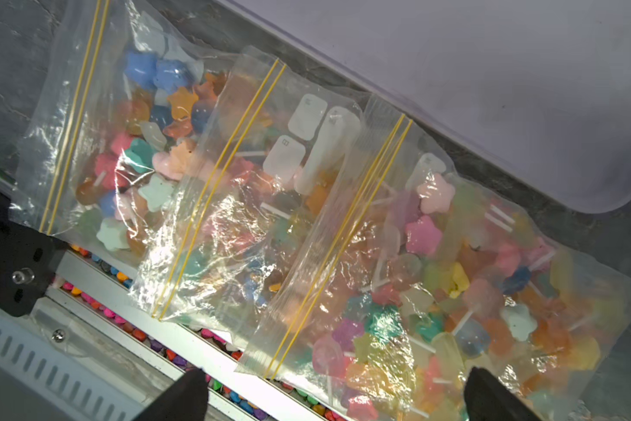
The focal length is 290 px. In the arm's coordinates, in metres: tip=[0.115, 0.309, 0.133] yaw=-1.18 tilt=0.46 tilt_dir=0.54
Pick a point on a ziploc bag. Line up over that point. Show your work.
Ziploc bag: at (281, 132)
Spot straight below the gripper: (344, 304)
Gap right in the image ≈ -0.042 m
Gap up in the image ≈ 0.104 m
Image right, in the arm's axes = (cos(yaw), sin(yaw)) = (cos(-1.18), sin(-1.18)) = (0.381, -0.925)
Image up, in the arm's axes = (-sin(yaw), cos(yaw)) = (0.925, 0.381)
Move = gap right · image right + gap up · image up = -0.042 · (0.381, -0.925) + 0.104 · (0.925, 0.381) = (0.080, 0.078) m
Goal = tip + move = (0.115, 0.309) + (0.080, 0.078) = (0.195, 0.387) m
Distance to move = √(0.080² + 0.078²) = 0.112 m
Lined up already (within 0.02 m)? 0.112 ≥ 0.02, so no
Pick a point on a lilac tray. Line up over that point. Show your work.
Lilac tray: at (555, 67)
Spot straight below the gripper: (344, 304)
Gap right in the image ≈ 0.142 m
Gap up in the image ≈ 0.150 m
Image right, in the arm's axes = (cos(yaw), sin(yaw)) = (cos(-1.18), sin(-1.18)) = (0.381, -0.925)
Image up, in the arm's axes = (-sin(yaw), cos(yaw)) = (0.925, 0.381)
Move = gap right · image right + gap up · image up = 0.142 · (0.381, -0.925) + 0.150 · (0.925, 0.381) = (0.193, -0.074) m
Goal = tip + move = (0.115, 0.309) + (0.193, -0.074) = (0.308, 0.235) m
Distance to move = √(0.193² + (-0.074)²) = 0.207 m
Lined up already (within 0.02 m)? 0.207 ≥ 0.02, so no
